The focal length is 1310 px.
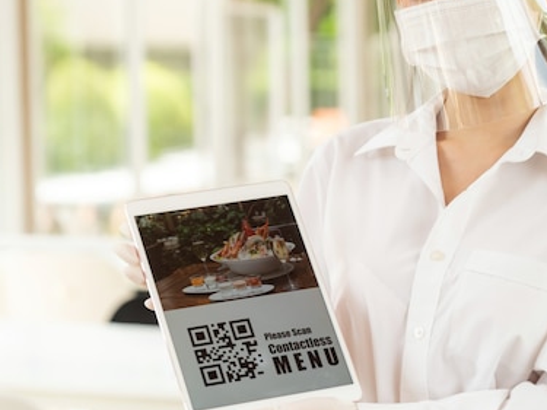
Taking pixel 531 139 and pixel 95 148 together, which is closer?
pixel 531 139

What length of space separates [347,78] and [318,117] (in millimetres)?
316

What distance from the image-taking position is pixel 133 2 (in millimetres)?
3243

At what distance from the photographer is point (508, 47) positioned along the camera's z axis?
1217mm

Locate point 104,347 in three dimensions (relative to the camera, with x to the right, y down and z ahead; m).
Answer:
(-0.33, 0.28, 2.61)

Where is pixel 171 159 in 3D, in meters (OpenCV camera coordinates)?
(-0.39, -0.17, 5.08)

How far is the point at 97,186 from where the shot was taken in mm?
4983

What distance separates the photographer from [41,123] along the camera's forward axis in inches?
195

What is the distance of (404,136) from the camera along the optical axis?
1325mm

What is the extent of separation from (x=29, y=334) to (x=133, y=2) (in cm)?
93

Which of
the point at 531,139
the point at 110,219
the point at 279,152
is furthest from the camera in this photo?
the point at 279,152

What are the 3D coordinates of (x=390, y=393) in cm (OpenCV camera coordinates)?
(12, 19, 131)

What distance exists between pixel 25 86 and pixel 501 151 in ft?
12.5

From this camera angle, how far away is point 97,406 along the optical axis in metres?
2.32

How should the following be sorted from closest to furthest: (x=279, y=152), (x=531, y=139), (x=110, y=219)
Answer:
(x=531, y=139)
(x=110, y=219)
(x=279, y=152)

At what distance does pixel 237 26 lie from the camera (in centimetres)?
528

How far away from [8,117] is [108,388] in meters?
2.71

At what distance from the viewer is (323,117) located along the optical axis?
6.49m

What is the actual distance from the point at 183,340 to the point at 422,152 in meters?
0.31

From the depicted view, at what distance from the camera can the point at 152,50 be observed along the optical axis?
5.11 m

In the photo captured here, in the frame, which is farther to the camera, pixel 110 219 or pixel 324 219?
pixel 110 219

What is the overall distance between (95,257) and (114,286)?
0.42ft

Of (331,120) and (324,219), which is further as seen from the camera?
(331,120)
